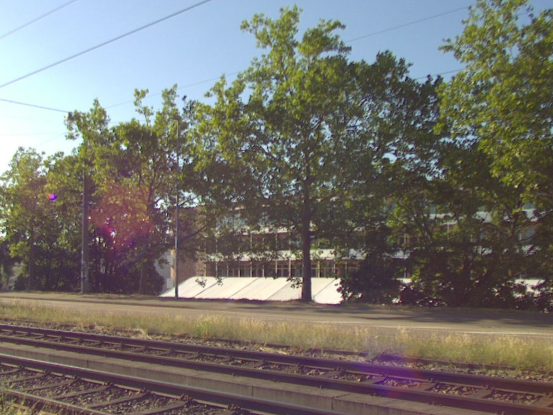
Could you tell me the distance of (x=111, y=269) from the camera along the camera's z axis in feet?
177

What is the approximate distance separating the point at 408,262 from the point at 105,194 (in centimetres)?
1971

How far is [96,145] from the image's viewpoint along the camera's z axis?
3526 cm

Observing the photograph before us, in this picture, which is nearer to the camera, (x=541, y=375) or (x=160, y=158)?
(x=541, y=375)

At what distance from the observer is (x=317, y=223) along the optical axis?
126ft

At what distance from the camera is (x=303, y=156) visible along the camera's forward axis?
33.0 meters

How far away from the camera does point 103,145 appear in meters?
38.6

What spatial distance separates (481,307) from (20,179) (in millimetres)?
31662

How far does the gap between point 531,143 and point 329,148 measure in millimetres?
9832

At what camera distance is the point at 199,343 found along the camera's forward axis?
474 inches

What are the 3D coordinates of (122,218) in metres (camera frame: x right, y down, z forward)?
(-10.92, 0.67, 44.32)

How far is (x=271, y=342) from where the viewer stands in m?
11.5

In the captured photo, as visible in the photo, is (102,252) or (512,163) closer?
(512,163)

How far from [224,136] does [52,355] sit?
2111 centimetres

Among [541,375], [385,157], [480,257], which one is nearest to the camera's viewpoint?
[541,375]

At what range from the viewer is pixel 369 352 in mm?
10331

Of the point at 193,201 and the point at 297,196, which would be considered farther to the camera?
the point at 193,201

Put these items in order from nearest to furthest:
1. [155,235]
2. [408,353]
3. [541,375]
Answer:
1. [541,375]
2. [408,353]
3. [155,235]

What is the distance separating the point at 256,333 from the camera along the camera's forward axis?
39.6ft

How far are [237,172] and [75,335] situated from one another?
859 inches

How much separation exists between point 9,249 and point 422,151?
2961cm

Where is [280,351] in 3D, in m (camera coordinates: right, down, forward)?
(0.04, 2.14, 9.78)

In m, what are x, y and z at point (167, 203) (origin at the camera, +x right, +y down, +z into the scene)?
(-7.72, -0.27, 44.71)
